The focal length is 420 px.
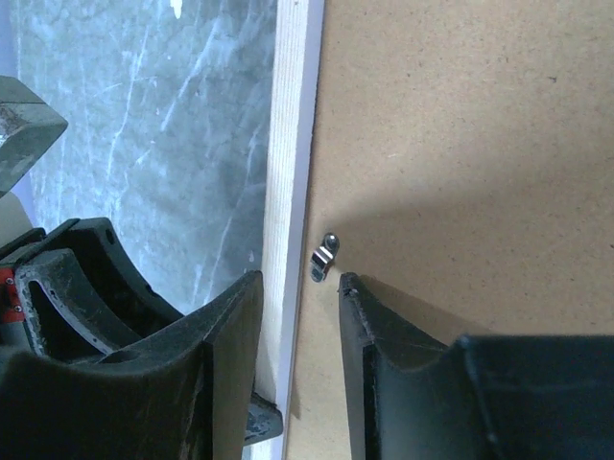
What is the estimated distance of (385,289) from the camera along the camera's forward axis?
143 mm

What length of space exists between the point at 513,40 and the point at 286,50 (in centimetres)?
7.5

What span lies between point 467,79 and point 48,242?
158mm

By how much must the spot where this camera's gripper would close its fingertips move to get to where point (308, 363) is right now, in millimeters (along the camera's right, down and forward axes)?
(3, 40, 31)

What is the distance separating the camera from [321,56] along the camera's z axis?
141mm

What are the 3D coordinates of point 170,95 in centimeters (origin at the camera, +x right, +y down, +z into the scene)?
(-7.7, -7.6, 23.6)

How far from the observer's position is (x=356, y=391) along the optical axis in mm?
81

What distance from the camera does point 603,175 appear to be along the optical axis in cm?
9.2

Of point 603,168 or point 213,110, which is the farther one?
point 213,110

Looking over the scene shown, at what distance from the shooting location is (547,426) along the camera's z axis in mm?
29

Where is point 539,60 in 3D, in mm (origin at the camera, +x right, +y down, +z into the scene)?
(55, -40, 96)

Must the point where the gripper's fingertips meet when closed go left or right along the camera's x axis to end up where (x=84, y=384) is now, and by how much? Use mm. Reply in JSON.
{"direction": "left", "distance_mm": 20}

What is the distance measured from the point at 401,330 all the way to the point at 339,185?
70 millimetres

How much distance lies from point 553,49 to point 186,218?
0.207 metres

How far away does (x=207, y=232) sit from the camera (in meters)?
0.238

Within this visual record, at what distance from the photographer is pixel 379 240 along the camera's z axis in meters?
0.140

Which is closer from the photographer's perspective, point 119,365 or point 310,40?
point 119,365

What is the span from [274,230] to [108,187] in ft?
0.706

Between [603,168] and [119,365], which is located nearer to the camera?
[119,365]

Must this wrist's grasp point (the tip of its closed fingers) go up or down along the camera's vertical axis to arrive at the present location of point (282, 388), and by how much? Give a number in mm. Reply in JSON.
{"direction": "down", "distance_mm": 54}

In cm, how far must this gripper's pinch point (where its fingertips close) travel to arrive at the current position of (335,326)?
2.8

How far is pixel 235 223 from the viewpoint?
21.7 centimetres

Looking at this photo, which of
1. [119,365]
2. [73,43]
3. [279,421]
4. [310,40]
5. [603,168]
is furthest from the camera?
[73,43]

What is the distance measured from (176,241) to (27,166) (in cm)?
11.8

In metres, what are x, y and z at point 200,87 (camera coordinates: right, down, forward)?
(-0.055, -0.073, 0.215)

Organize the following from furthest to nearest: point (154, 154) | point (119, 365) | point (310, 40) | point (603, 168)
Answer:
point (154, 154) → point (310, 40) → point (603, 168) → point (119, 365)

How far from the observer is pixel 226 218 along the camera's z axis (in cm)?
22.2
